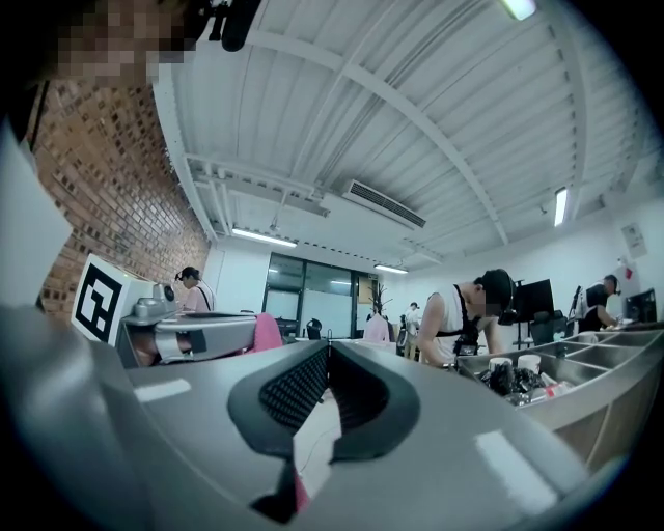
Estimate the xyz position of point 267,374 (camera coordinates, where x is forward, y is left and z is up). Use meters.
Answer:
(0.058, 0.028, -0.052)

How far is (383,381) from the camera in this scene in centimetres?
5.9

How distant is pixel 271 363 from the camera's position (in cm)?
6.6

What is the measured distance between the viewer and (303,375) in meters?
0.074

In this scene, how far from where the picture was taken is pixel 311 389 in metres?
0.081

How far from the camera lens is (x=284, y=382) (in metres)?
0.062

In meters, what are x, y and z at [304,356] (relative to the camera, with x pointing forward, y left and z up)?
(0.079, 0.015, -0.055)

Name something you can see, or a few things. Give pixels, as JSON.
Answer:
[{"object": "cloth", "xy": [269, 335]}]

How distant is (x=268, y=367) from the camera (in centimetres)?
6.3

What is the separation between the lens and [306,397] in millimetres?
77

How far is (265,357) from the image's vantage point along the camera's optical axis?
2.86 inches
